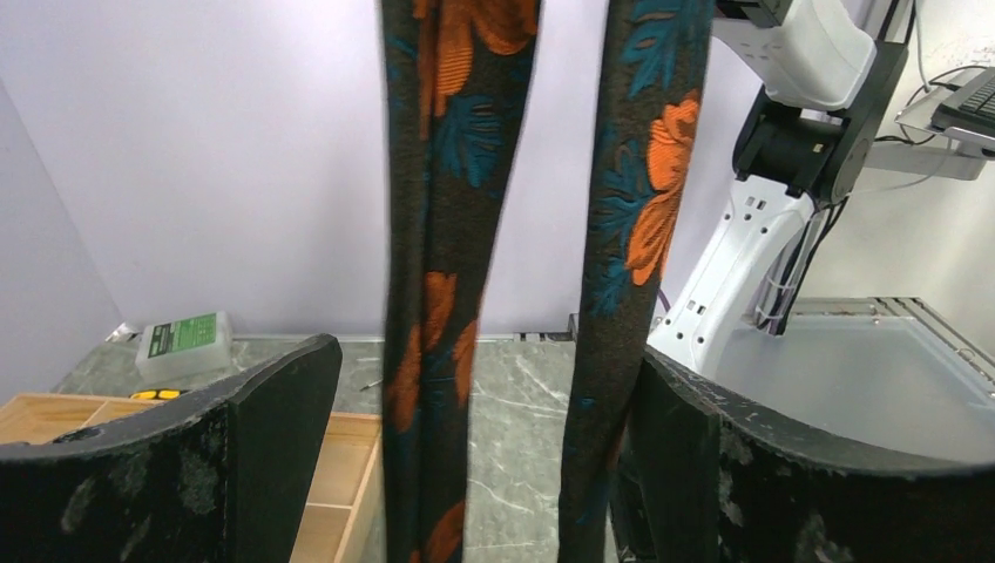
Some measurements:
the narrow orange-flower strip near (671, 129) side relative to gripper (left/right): right
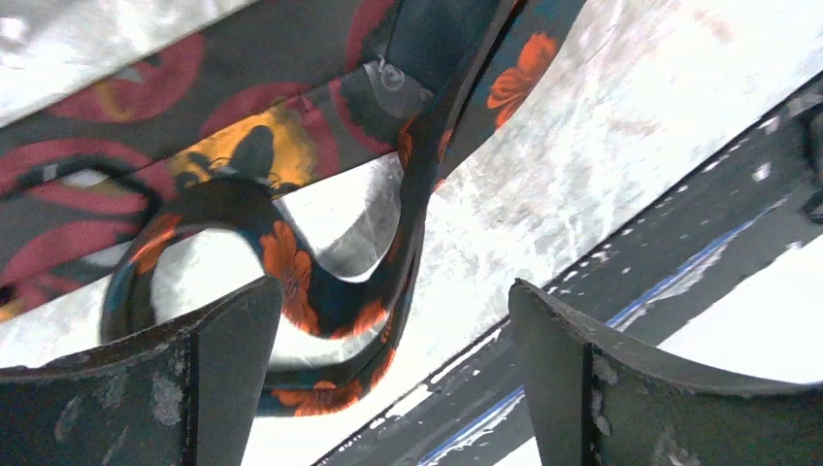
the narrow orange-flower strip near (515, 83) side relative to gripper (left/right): right
